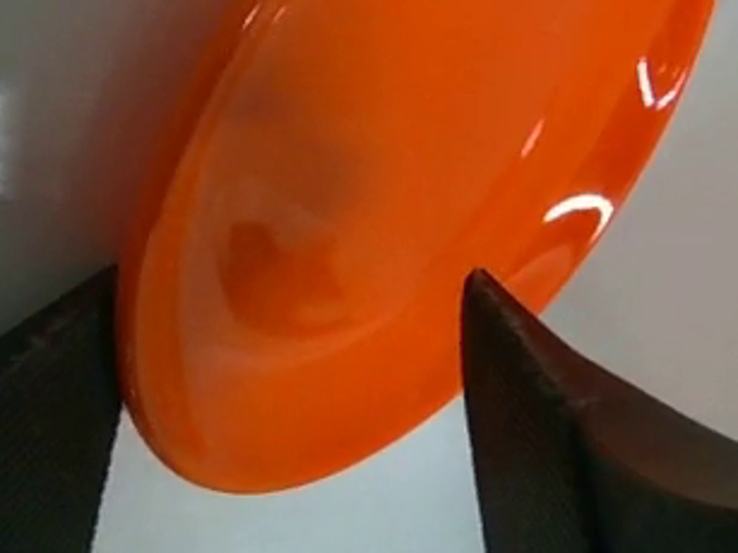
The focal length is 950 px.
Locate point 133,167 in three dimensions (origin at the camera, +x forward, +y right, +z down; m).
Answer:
(0.133, -0.034, -0.016)

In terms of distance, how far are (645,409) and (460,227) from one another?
106mm

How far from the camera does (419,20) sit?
0.147 m

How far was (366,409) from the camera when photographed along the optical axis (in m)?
0.202

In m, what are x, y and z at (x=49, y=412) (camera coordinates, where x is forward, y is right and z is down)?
(0.104, -0.035, 0.015)

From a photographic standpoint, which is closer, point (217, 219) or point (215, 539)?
point (217, 219)

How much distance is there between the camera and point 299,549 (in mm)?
264

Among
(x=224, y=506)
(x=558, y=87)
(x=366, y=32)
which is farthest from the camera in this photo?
(x=224, y=506)

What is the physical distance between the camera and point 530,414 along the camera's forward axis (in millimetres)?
95

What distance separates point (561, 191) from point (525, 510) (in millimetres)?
122

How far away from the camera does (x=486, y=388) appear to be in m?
0.120

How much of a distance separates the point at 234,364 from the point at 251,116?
0.169 ft

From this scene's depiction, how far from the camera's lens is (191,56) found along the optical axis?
0.128m

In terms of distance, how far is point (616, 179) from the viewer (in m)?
0.215

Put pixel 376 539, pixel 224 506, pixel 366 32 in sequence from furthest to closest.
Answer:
pixel 376 539 → pixel 224 506 → pixel 366 32

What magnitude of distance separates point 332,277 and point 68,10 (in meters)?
0.080

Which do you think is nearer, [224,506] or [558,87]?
[558,87]

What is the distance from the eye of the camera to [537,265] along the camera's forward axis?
215mm

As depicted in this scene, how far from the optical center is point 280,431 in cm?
18.4

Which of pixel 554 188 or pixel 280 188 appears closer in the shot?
pixel 280 188

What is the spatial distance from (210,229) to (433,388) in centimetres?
8.9

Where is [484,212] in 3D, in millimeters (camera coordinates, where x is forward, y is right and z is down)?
(200, 24, -14)
